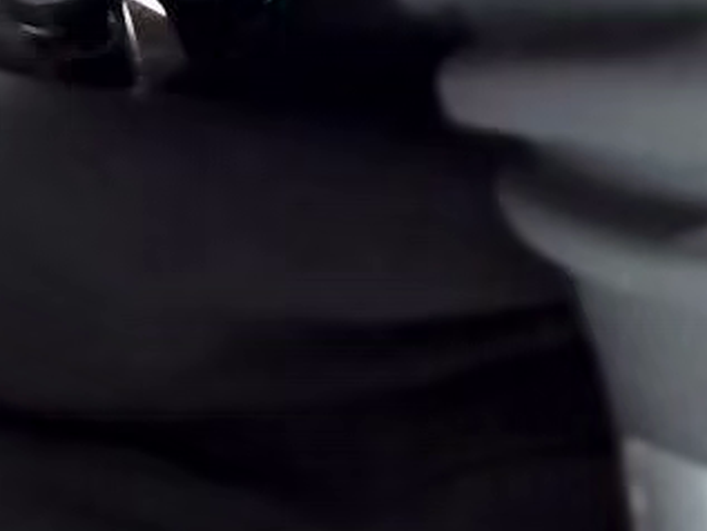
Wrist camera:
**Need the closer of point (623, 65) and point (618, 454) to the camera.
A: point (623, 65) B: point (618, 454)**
A

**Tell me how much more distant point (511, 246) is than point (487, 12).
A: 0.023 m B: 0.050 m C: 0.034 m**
C

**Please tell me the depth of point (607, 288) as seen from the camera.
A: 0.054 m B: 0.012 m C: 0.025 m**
A

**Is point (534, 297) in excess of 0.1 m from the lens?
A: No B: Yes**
A

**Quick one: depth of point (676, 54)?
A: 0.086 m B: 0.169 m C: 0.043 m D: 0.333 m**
C

